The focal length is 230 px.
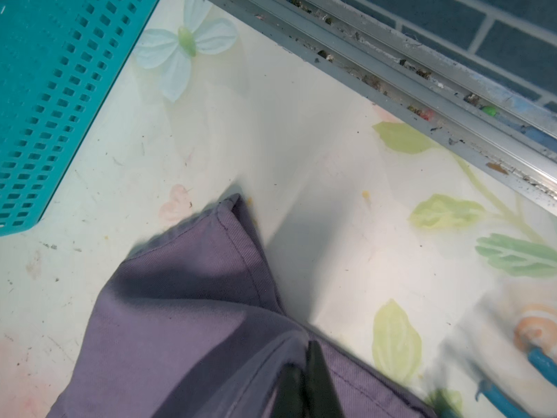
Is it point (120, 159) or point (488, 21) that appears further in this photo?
point (120, 159)

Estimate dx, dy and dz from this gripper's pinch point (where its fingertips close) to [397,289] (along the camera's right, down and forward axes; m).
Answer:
(0.072, -0.002, 0.058)

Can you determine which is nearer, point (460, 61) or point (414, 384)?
point (414, 384)

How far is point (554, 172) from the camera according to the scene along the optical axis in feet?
0.456

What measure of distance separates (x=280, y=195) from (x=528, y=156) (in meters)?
0.175

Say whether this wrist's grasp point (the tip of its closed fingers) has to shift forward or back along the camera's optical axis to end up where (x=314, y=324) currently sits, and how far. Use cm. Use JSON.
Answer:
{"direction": "forward", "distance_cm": 7.7}

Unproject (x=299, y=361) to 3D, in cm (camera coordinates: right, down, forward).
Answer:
(0.7, 4.9, 7.9)

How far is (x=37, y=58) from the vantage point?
199 millimetres

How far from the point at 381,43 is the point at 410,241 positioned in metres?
0.177

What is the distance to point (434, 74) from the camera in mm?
197

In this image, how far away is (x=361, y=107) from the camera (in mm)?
167

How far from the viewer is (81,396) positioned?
0.228m

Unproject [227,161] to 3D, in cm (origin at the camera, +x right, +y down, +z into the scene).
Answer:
(-4.1, -3.7, 20.4)

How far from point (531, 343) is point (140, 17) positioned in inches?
14.88

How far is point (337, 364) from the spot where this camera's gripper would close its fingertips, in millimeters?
88

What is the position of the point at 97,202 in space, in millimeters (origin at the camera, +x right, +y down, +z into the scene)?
(-180, -6, 256)

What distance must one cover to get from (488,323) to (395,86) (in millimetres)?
168

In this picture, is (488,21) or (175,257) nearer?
(488,21)

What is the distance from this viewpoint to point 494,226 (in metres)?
0.133

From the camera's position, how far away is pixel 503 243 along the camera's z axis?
0.130 m

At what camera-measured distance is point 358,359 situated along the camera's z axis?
156 mm

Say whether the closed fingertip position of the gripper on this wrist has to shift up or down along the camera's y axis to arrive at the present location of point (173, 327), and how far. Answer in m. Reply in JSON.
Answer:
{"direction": "down", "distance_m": 0.030}

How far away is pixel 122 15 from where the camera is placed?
221 millimetres

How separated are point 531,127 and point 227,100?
0.810 feet

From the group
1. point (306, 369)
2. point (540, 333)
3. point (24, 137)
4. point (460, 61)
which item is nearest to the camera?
point (306, 369)

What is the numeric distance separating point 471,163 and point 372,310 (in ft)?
0.365

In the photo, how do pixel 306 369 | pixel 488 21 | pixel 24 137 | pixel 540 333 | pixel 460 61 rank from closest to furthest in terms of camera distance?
pixel 306 369
pixel 540 333
pixel 488 21
pixel 460 61
pixel 24 137
